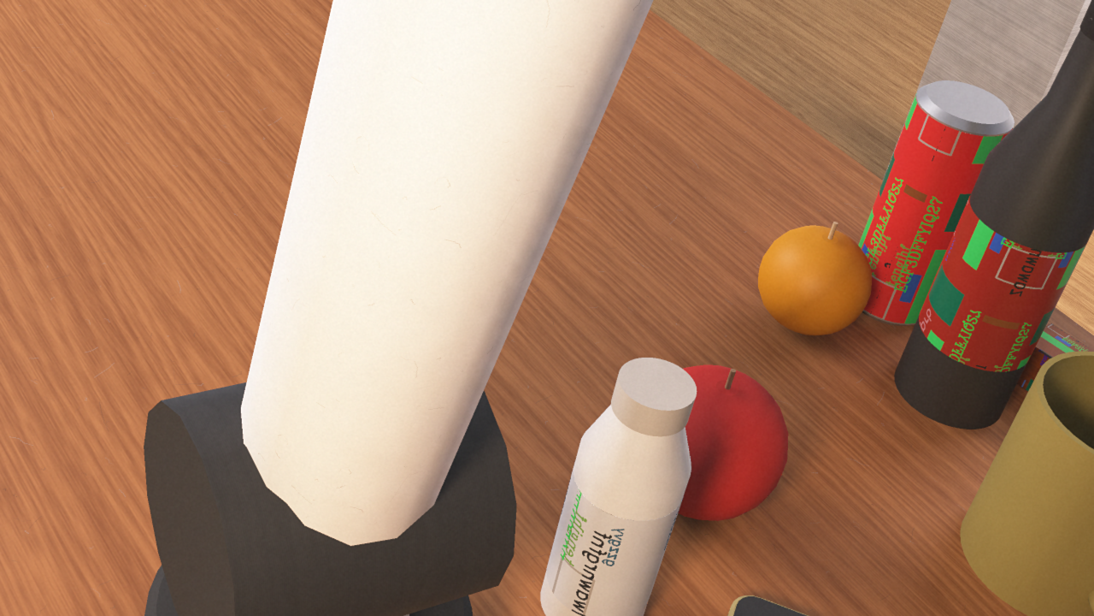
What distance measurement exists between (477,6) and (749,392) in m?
0.365

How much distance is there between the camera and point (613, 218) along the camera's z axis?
2.762 ft

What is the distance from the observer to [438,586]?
1.573 ft

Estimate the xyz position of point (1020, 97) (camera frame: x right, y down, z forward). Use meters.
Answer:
(0.801, -0.356, 2.383)

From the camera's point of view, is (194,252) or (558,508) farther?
(194,252)

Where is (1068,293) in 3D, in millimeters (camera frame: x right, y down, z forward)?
(918, -25, 2480)

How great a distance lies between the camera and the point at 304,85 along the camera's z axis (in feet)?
2.956

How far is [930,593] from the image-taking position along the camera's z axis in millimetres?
640

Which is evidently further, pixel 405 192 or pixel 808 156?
pixel 808 156

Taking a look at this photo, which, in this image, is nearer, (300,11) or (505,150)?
(505,150)

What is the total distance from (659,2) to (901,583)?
263.2 centimetres

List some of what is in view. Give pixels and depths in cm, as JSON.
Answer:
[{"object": "can", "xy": [927, 193], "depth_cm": 75.1}]

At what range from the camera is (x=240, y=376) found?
26.44 inches

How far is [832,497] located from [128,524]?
0.325 metres

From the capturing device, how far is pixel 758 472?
2.019 ft

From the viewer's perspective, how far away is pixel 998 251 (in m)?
0.681

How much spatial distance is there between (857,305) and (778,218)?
134 mm

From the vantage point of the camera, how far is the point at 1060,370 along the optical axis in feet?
2.118
